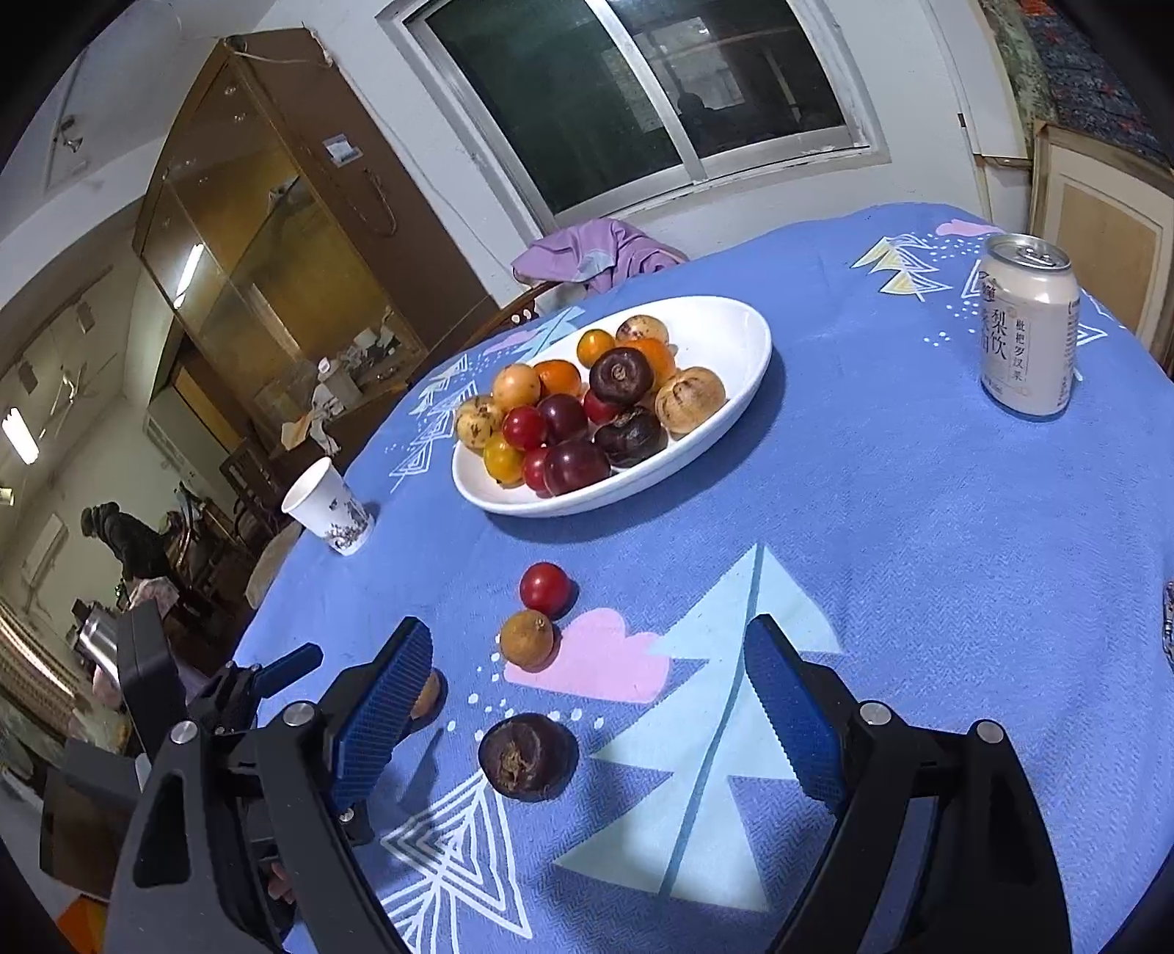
### Length of the straight line joining the tan round fruit seen at (527, 634) and the paper cup seen at (320, 501), in mm? Just the number.
286

### Which has the larger depth value, the paper cup or the purple cloth?
purple cloth

### Depth reading at the red tomato seen at (544, 588), in mm? Just the number.
227

### The tan round fruit seen at (527, 634) width, in mm? Just the number.
28

